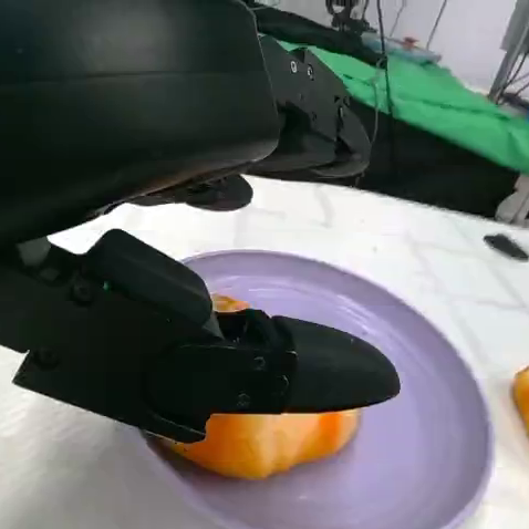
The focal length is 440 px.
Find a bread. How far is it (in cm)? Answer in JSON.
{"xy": [260, 437], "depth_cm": 17.4}
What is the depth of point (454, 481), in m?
0.197
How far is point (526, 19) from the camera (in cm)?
115.1
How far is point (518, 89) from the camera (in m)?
1.233
